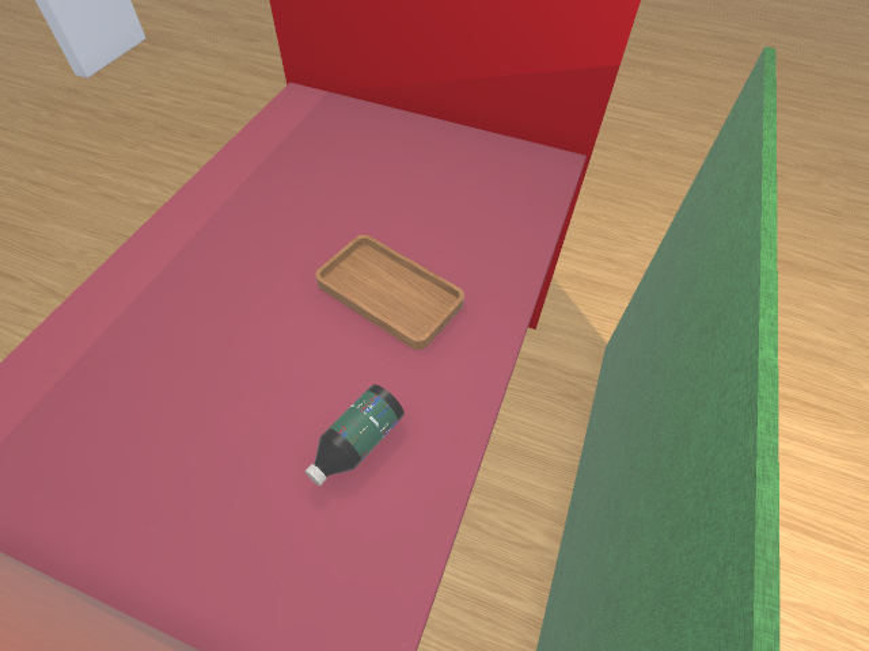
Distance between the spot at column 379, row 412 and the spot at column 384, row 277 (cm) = 32
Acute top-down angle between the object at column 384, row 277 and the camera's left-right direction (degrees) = 37
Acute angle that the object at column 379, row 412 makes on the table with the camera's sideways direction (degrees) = 51
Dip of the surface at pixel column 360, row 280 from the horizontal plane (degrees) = 0
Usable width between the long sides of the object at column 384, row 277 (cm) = 13
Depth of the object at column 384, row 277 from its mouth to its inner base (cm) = 2
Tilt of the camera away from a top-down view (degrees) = 36
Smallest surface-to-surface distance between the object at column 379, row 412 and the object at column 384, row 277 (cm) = 12
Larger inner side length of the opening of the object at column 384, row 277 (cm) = 24
